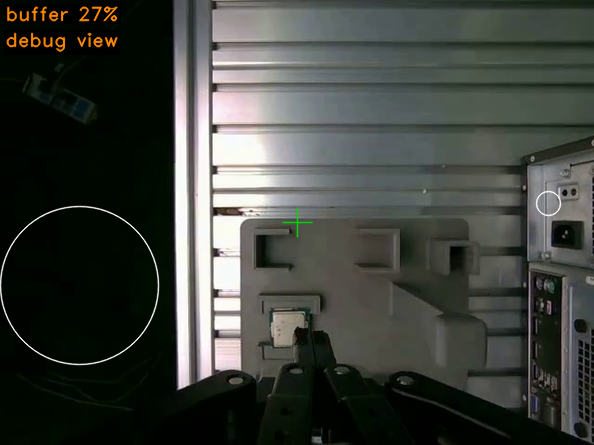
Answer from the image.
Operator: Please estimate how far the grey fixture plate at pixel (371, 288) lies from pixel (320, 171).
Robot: 12.3 cm
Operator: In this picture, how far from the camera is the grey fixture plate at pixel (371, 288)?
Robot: 35.0 cm
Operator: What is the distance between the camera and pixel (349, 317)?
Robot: 35.1 cm
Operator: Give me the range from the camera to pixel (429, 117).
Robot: 35.1 cm
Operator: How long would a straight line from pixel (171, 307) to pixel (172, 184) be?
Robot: 40.7 cm
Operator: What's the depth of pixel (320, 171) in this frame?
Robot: 35.5 cm
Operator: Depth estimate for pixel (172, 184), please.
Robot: 120.6 cm
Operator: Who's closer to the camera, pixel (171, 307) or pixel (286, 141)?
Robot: pixel (286, 141)
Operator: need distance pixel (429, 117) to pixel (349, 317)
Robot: 20.7 cm
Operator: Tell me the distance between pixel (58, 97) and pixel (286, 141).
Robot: 119.1 cm
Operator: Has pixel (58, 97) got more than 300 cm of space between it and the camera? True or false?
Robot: false
